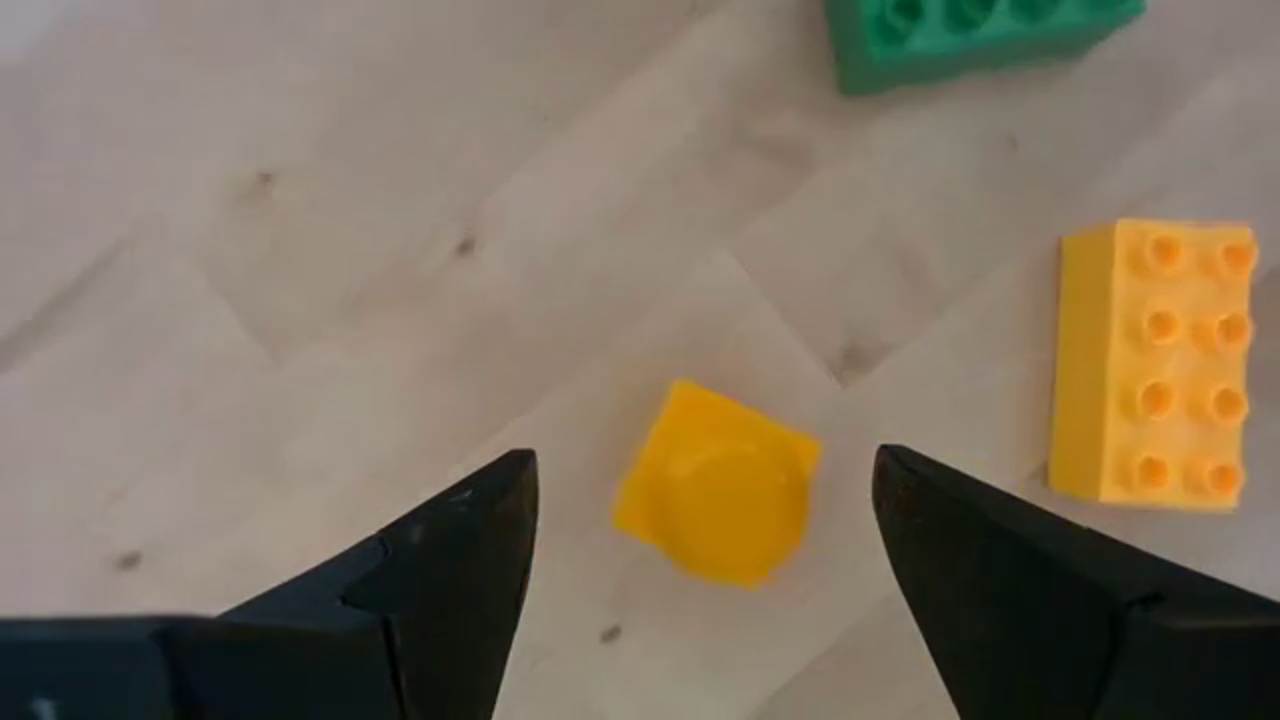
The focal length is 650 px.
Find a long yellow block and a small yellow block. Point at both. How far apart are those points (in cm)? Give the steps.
Long yellow block: pixel (1157, 365), depth ≈ 14.1 cm
Small yellow block: pixel (715, 487), depth ≈ 12.3 cm
Offset in the image plane ≈ 10.2 cm
Depth offset = 14.1 - 12.3 = 1.8 cm
Total distance = √(offset in the image plane² + depth offset²) = √(10.2² + 1.8²) = 10.4 cm
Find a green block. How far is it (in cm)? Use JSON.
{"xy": [977, 33], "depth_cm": 14.0}
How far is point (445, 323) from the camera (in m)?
0.154
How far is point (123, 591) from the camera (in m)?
0.151
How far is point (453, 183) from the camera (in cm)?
15.4
